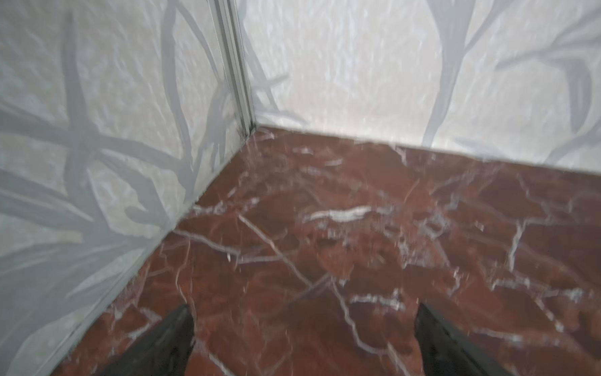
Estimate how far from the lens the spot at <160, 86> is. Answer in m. 0.332 m
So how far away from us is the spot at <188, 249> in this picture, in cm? 28.9 cm
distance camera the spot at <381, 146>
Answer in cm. 42.4 cm
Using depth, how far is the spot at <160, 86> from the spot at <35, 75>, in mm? 133 mm
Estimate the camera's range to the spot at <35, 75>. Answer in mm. 213 mm
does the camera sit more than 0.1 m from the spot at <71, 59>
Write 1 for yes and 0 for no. 1
